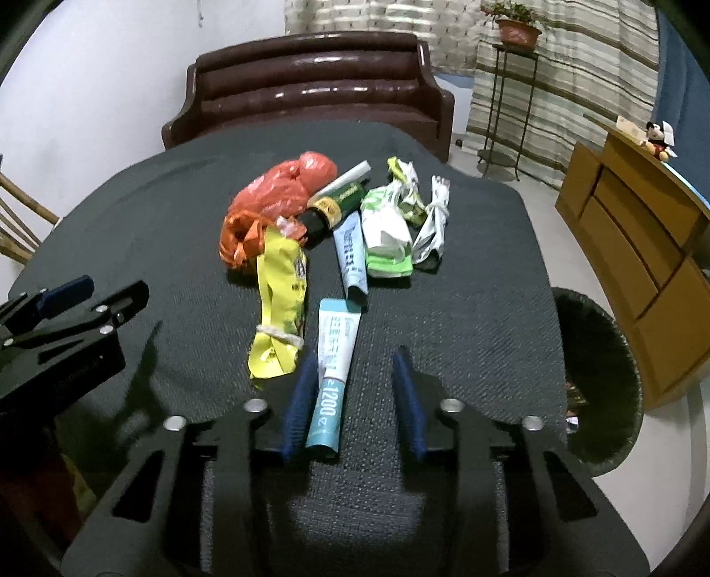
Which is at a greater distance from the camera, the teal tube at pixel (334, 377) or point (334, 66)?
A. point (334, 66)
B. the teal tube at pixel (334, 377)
A. point (334, 66)
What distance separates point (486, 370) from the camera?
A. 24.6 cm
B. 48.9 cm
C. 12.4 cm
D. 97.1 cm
C. 12.4 cm
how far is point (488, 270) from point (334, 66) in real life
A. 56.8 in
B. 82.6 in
B. 82.6 in
